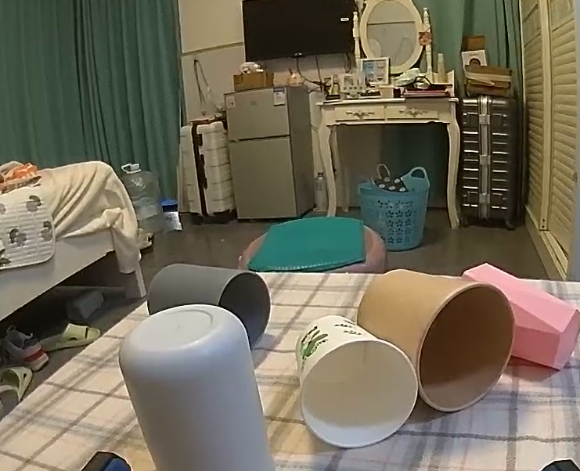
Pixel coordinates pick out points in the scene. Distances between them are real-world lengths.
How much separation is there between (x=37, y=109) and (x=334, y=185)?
7.442 feet

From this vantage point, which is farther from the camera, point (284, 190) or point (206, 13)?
point (206, 13)

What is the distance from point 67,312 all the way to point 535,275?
1907 mm

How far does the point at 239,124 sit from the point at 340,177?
2.230 feet

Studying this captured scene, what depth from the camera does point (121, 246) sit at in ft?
5.896

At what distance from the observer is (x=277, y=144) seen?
2.804 m

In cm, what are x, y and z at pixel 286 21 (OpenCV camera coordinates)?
(-5.1, -137.8, 288.8)

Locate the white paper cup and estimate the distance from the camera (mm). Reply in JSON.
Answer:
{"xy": [356, 381], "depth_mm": 274}

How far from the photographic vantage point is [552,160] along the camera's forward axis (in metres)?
1.810

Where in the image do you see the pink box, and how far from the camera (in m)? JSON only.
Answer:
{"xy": [528, 322], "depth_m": 0.317}

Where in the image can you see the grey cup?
(211, 299)

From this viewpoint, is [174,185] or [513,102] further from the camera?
[174,185]

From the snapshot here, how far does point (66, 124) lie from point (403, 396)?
378.9cm

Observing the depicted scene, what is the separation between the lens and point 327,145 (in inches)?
103.89

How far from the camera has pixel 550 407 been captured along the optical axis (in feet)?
0.922

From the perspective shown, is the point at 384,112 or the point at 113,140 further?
the point at 113,140

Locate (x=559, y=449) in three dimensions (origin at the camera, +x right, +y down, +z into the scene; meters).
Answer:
(0.164, 0.126, 0.240)

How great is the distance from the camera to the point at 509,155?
230.5 centimetres

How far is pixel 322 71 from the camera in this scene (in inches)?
115.99

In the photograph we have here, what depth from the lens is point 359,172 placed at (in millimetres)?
2890
